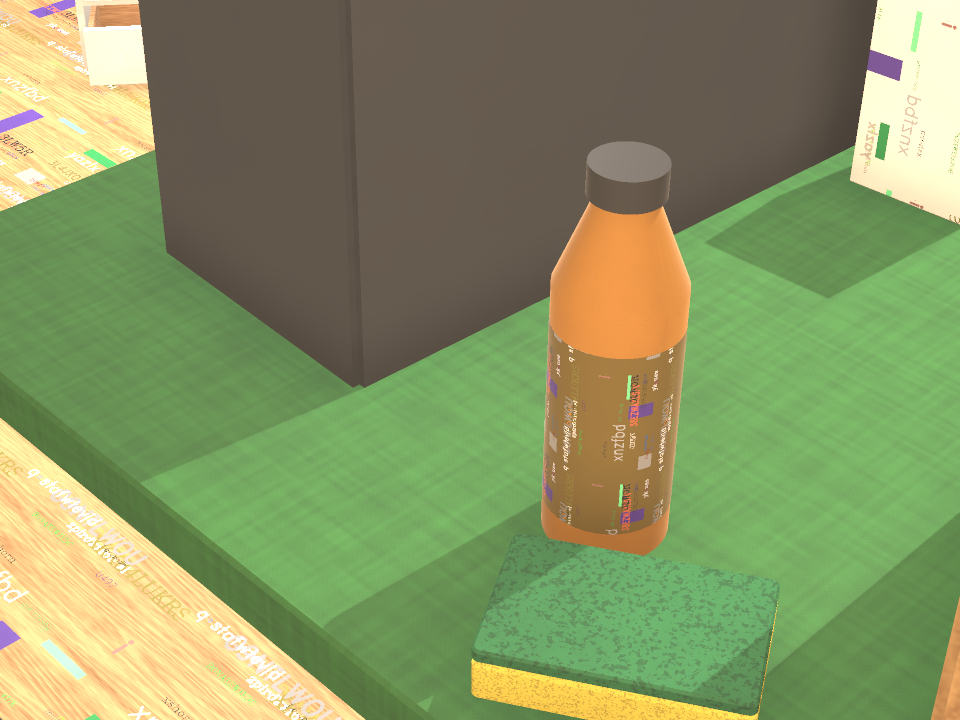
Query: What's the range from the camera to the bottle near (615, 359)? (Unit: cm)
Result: It's about 62.7 cm away.
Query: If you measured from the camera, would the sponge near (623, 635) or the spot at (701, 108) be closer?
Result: Should be the sponge near (623, 635).
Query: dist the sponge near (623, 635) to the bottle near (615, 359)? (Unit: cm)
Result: Just about 10.0 cm.
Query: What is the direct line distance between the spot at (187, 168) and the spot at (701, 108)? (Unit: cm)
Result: I'd say 25.5 cm.
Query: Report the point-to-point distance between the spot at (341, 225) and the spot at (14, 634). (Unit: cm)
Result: roughly 109.3 cm
